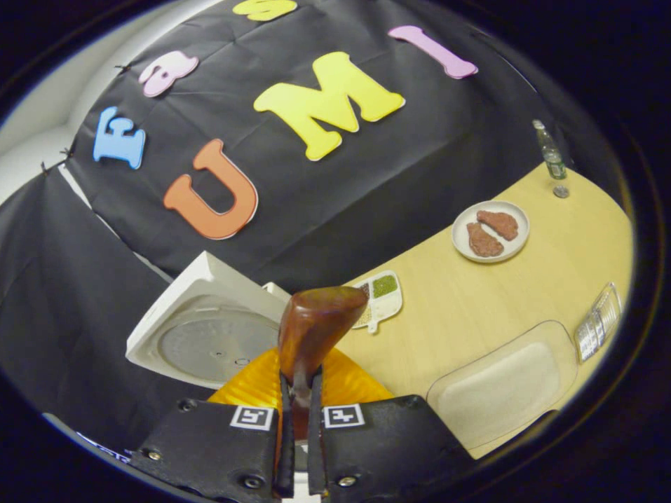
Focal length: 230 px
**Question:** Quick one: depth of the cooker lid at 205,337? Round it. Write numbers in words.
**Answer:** twenty centimetres

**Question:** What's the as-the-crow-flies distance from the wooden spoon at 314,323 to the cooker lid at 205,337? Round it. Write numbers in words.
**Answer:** nineteen centimetres

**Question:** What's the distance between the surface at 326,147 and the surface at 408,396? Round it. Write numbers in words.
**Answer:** sixty-five centimetres

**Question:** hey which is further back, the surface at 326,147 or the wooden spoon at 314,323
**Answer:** the surface at 326,147

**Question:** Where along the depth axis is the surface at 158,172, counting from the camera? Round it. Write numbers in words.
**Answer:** fifty-two centimetres

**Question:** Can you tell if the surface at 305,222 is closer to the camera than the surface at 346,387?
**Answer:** nope

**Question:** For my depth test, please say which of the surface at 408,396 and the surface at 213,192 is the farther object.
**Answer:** the surface at 213,192

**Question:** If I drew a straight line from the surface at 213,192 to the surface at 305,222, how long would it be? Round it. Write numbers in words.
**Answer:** thirty-one centimetres

